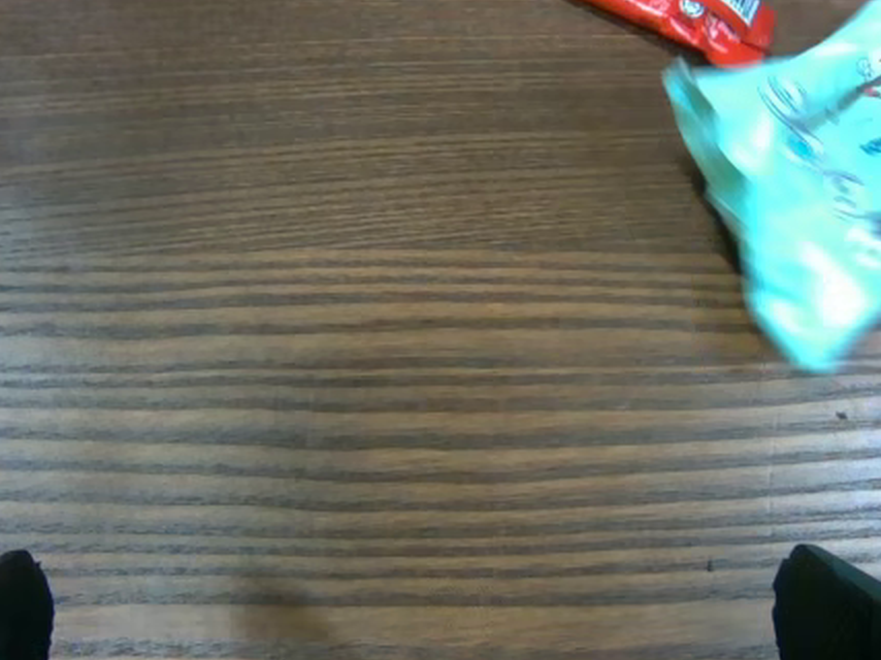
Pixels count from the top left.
The red wrapper seen at (696, 9) - right of the hand or not?
a) Yes
b) No
Answer:
a
Before grasping, in my camera's picture, do I need to go up or down to point straight at the red wrapper seen at (696, 9)?
a) down
b) up
Answer:
b
Which direction along each gripper axis, and how far, to get the fingertips on the packet seen at (842, 133)?
a) 112 mm to the left, 46 mm down, 117 mm forward
b) 112 mm to the right, 46 mm down, 117 mm forward
c) 112 mm to the left, 46 mm up, 117 mm forward
d) 112 mm to the right, 46 mm up, 117 mm forward
Answer:
d
The red wrapper seen at (696, 9): still ahead of the fingertips after they advance 300 mm in the direction they face?
a) Yes
b) No
Answer:
b
